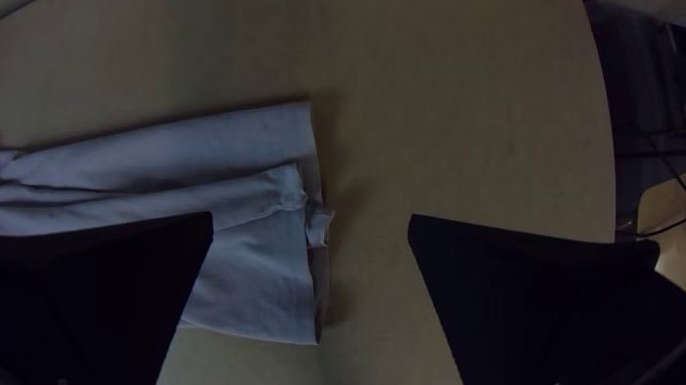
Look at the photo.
is point column 178, row 185 closer than 50 cm to the camera
True or false?
True.

How far are point column 37, row 131 and point column 249, row 207 from each other? Use a full sentence.
A string stretched from point column 37, row 131 to point column 249, row 207 would measure 27.1 cm.

Camera distance of point column 243, row 280? Use a full sentence.
Measured from the camera, point column 243, row 280 is 26.3 cm away.

